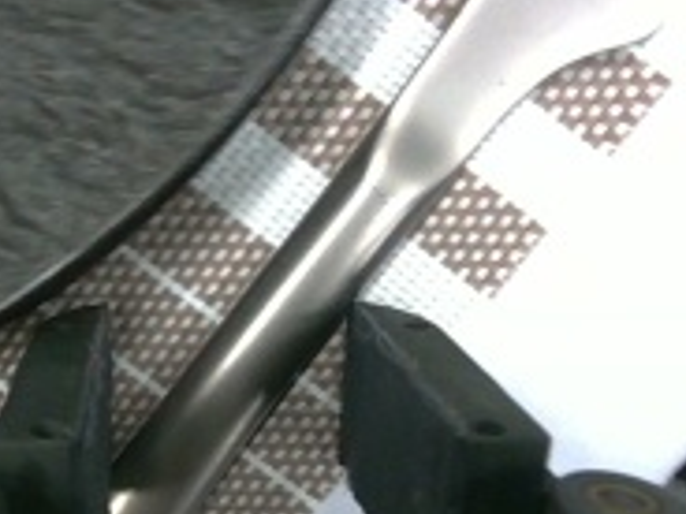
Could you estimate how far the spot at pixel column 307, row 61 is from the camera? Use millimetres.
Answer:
107 millimetres
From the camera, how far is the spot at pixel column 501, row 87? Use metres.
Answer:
0.100 metres
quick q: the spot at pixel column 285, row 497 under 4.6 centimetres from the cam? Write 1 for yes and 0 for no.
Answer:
0
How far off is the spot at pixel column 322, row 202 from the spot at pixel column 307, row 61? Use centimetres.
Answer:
1.8 centimetres
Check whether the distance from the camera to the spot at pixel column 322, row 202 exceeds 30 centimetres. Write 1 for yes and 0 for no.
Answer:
0
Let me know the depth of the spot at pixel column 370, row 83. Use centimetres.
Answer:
10.8 centimetres
